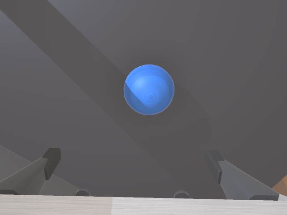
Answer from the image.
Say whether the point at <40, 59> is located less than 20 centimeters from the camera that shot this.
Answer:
No
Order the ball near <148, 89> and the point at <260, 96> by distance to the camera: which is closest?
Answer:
The ball near <148, 89>
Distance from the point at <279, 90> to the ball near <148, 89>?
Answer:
17.4 centimeters
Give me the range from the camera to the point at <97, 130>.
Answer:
29.2 centimeters
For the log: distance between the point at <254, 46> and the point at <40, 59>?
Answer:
25.6 centimeters
